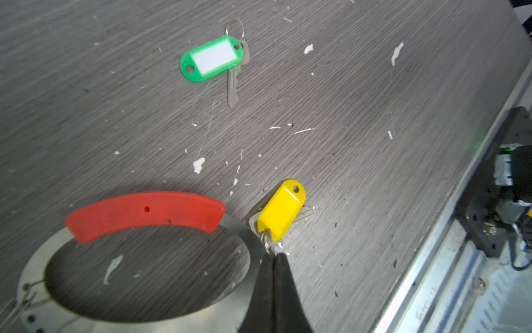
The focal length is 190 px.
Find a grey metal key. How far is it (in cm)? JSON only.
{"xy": [233, 72], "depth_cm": 14.6}
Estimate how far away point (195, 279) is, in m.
0.125
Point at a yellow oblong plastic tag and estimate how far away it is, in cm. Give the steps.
Location: (281, 209)
Endpoints: (269, 229), (299, 183)
Apparent size = √((299 − 269)² + (229 − 183)²) = 55 px
Real size ≈ 4.1 cm
Depth = focal length × real size / apparent size = 190 × 4.1 / 55 = 14.2 cm
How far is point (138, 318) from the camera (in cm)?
11.4
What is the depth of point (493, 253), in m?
0.206
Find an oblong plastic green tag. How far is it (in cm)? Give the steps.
Location: (215, 57)
Endpoints: (182, 72), (241, 46)
Apparent size = √((241 − 182)² + (72 − 46)²) = 64 px
Real size ≈ 4.9 cm
Depth = focal length × real size / apparent size = 190 × 4.9 / 64 = 14.5 cm
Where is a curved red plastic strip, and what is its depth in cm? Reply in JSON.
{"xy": [152, 208], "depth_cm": 10.5}
